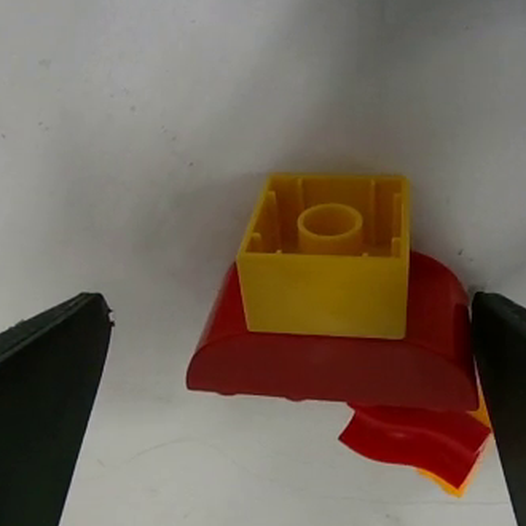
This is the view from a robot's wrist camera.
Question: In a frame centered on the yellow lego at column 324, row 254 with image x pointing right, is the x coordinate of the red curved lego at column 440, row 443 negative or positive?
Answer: Positive.

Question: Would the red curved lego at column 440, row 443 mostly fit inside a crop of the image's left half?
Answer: No.

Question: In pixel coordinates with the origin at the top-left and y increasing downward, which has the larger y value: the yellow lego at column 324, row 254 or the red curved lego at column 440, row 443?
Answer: The red curved lego.

